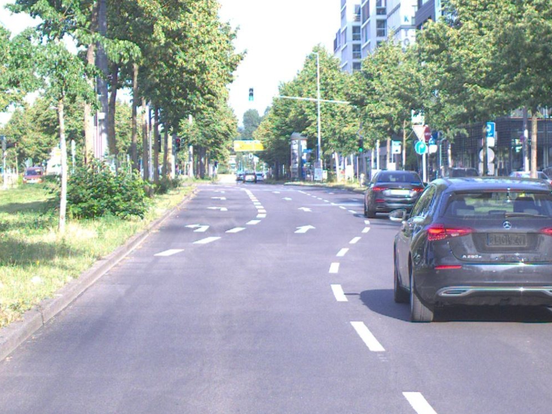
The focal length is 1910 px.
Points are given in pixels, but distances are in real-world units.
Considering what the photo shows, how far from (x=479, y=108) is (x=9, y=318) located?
5070cm

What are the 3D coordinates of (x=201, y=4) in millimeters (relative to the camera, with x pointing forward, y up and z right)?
(54171, 5713, -2112)

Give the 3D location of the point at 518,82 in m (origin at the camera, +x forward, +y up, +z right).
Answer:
(53.75, 3.46, 6.80)

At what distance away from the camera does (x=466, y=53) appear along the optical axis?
6379cm

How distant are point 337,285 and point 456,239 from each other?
6307 mm

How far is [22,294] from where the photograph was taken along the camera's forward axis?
768 inches

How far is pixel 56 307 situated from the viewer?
18.5 meters

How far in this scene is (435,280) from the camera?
18571 millimetres

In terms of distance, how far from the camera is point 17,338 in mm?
15349

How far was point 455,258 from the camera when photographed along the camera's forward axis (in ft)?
58.6

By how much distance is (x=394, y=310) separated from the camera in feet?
66.4

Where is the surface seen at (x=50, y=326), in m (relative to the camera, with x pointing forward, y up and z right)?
(17.35, -1.08, -2.05)

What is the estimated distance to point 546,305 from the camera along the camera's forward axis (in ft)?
59.6

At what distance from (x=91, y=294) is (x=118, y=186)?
23.0 metres

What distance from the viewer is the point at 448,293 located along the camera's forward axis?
18080mm

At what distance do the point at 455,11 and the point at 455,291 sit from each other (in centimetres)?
4863
